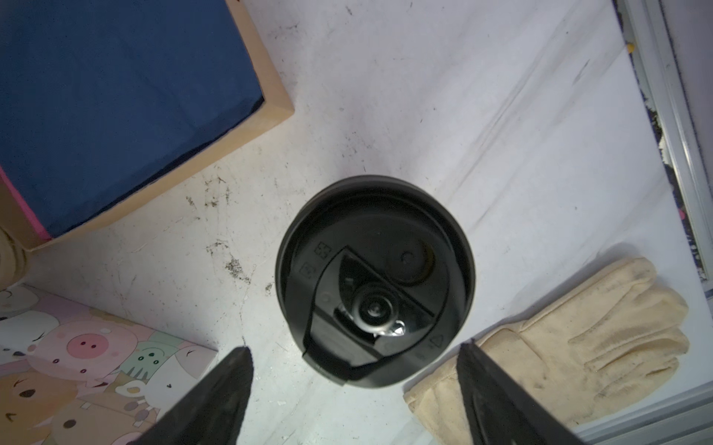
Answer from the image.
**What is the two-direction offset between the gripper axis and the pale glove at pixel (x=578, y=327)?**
19.8 centimeters right / 9.1 centimeters down

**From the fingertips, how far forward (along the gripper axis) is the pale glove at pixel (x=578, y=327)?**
8.8 centimeters

